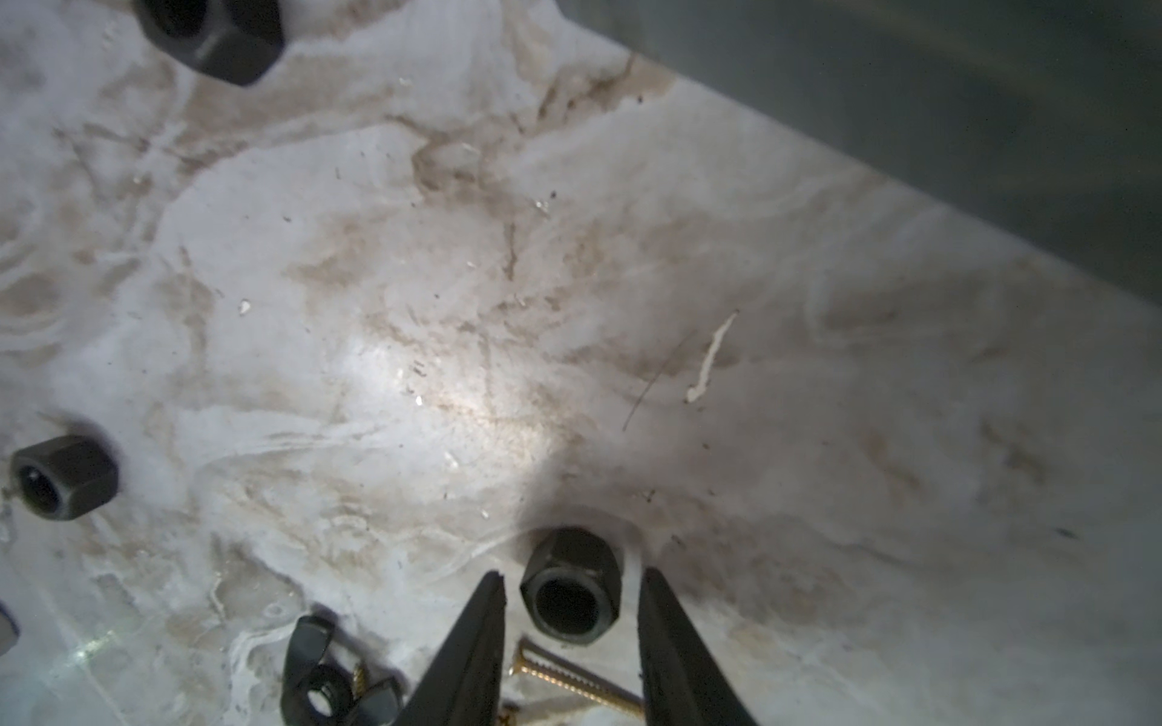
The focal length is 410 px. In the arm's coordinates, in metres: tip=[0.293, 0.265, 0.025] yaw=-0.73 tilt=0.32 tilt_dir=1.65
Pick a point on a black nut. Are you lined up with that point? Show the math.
Black nut: at (571, 593)
Going straight down, the gripper lands at: (568, 592)
Offset right in the picture ≈ 0.001 m
Offset up in the picture ≈ -0.002 m
Picture right, in the arm's axes = (cos(yaw), sin(yaw)) = (cos(-0.73), sin(-0.73)) = (0.745, -0.667)
Picture up, in the arm's axes = (-sin(yaw), cos(yaw)) = (0.667, 0.745)
Move = offset right * picture right + offset up * picture up = 0.001 * (0.745, -0.667) + (-0.002) * (0.667, 0.745) = (-0.001, -0.002) m
Goal = tip + move = (0.293, 0.265) + (-0.001, -0.002) = (0.292, 0.263) m
Distance to move = sqrt((-0.001)^2 + (-0.002)^2) = 0.002 m
Lined up (within 0.02 m)? 0.002 < 0.02, so yes
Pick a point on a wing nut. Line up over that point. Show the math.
Wing nut: at (307, 660)
Going straight down, the gripper lands at: (568, 592)
Offset right in the picture ≈ -0.079 m
Offset up in the picture ≈ -0.038 m
Picture right, in the arm's axes = (cos(yaw), sin(yaw)) = (cos(-0.73), sin(-0.73)) = (0.745, -0.667)
Picture up, in the arm's axes = (-sin(yaw), cos(yaw)) = (0.667, 0.745)
Move = offset right * picture right + offset up * picture up = -0.079 * (0.745, -0.667) + (-0.038) * (0.667, 0.745) = (-0.084, 0.024) m
Goal = tip + move = (0.293, 0.265) + (-0.084, 0.024) = (0.209, 0.289) m
Distance to move = sqrt((-0.084)^2 + 0.024^2) = 0.087 m
Lined up before moving (within 0.02 m)? 0.087 >= 0.02, so no
